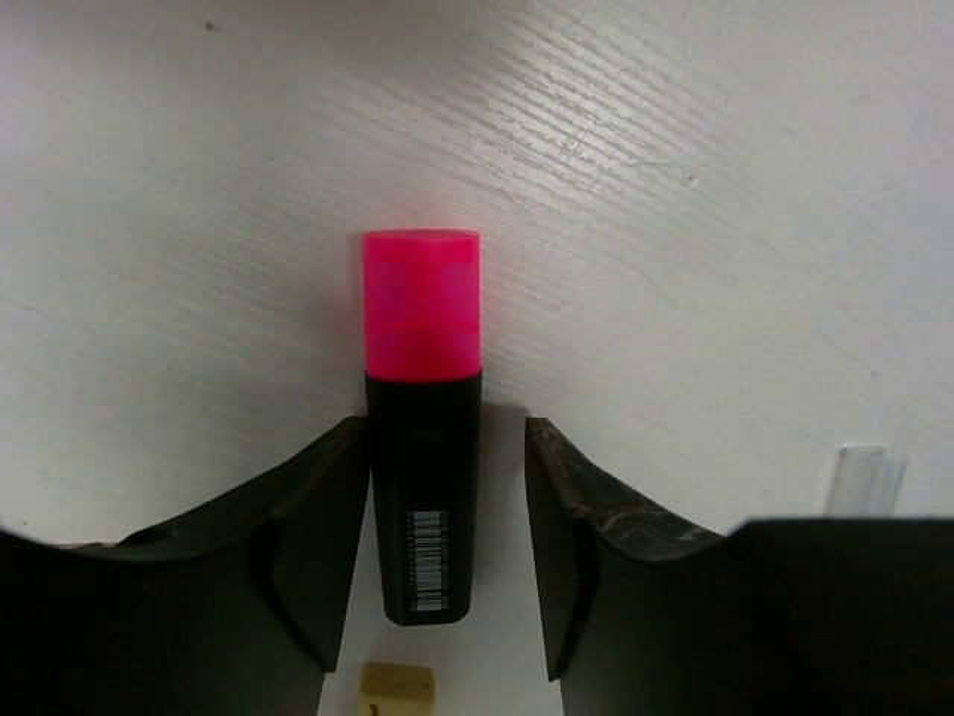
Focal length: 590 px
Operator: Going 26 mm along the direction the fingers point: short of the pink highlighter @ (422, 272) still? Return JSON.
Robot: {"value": false}
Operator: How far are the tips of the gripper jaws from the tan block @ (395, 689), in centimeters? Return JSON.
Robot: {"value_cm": 8.1}
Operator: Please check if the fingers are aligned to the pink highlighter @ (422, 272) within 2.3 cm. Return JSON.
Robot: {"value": false}
